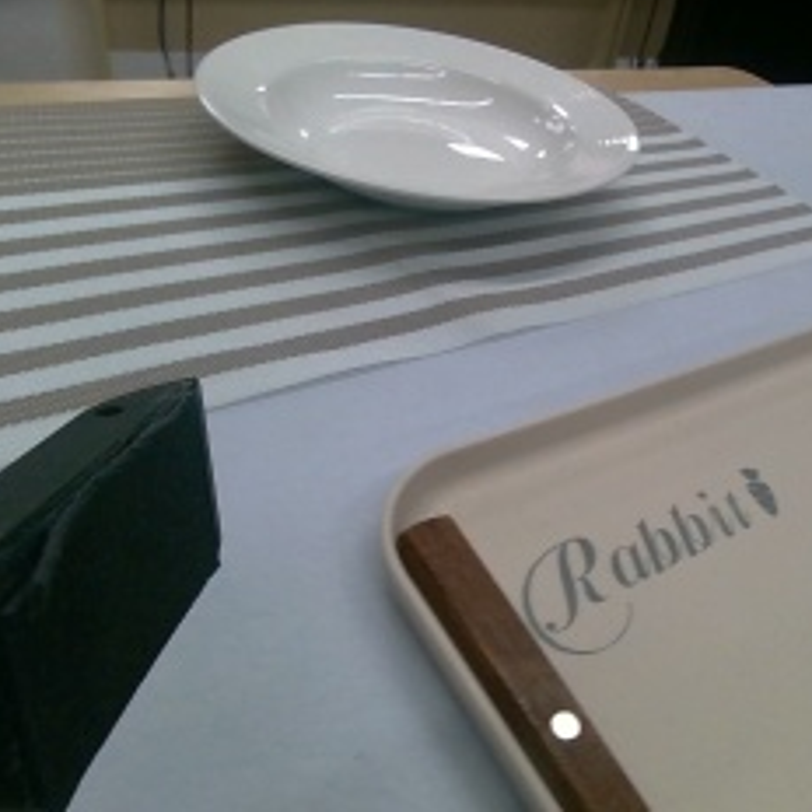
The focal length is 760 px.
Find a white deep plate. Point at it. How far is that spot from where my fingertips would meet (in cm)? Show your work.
Where the fingertips would meet: at (575, 405), depth ≈ 11.2 cm
White deep plate: at (421, 117), depth ≈ 41.8 cm
Forward = object depth - fingertip depth = 41.8 - 11.2 = 30.6 cm
Right of the fingertips ≈ -5.7 cm
Down from the fingertips ≈ -15.4 cm
Total distance = sqrt(forward^2 + right^2 + down^2) = sqrt(30.6^2 + (-5.7)^2 + (-15.4)^2) = 34.7 cm
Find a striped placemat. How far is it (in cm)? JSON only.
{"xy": [71, 253], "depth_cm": 27.8}
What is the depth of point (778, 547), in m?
0.229
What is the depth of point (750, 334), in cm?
32.7
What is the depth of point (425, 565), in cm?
18.5
